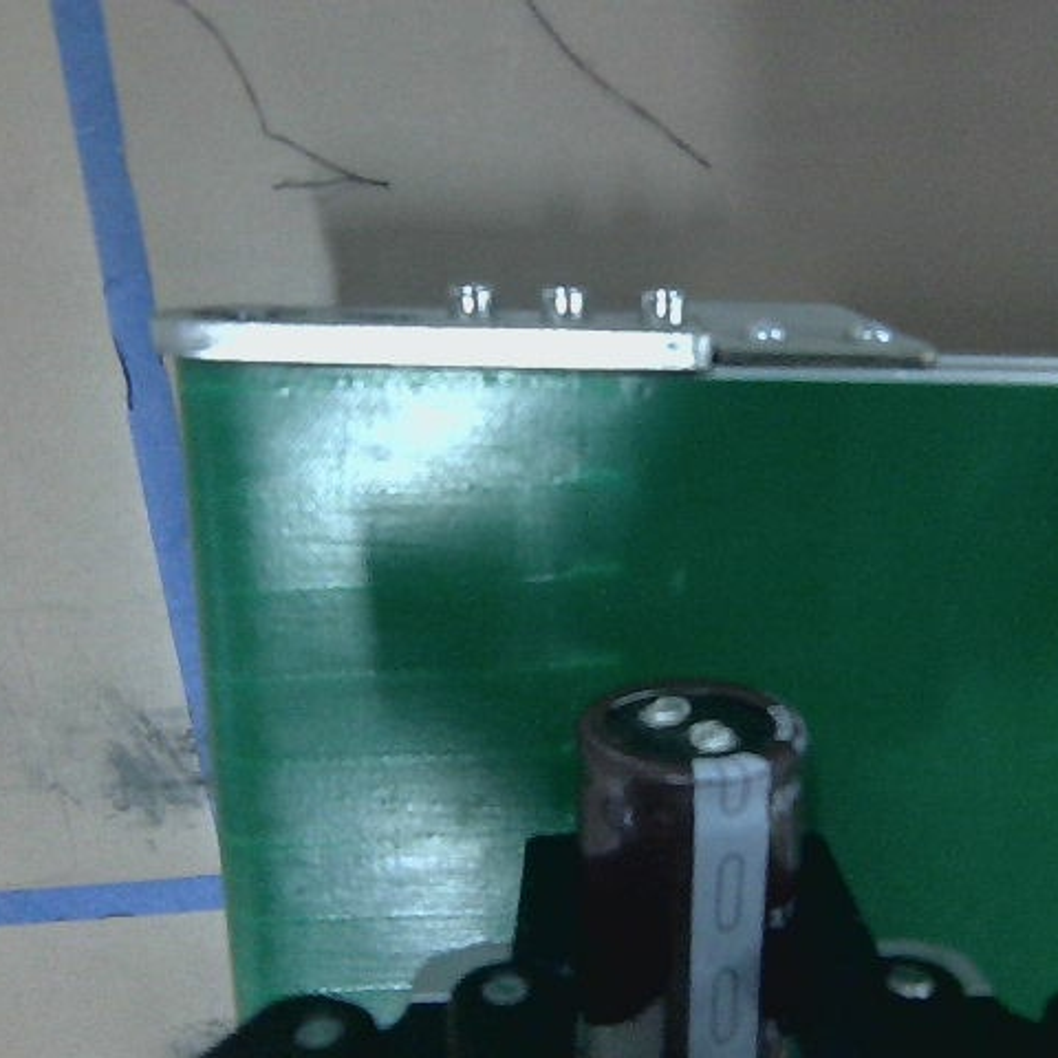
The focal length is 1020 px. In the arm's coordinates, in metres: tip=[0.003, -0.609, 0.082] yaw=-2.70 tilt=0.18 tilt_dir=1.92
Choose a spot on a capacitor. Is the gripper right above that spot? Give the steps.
Capacitor: at (688, 805)
Where the gripper would land: (673, 898)
Offset right in the image ~ 0.000 m
Offset up in the image ~ 0.033 m
Image right, in the arm's axes = (cos(yaw), sin(yaw)) = (cos(-2.70), sin(-2.70)) = (-0.904, -0.427)
Image up, in the arm's axes = (-sin(yaw), cos(yaw)) = (0.427, -0.904)
Move = offset right * image right + offset up * image up = 0.000 * (-0.904, -0.427) + 0.033 * (0.427, -0.904) = (0.014, -0.030) m
Target = tip + move = (0.003, -0.609) + (0.014, -0.030) = (0.017, -0.639) m
Distance to move = sqrt(0.014**2 + (-0.030)**2) = 0.033 m
Lined up (within 0.02 m)? 0.033 >= 0.02, so no
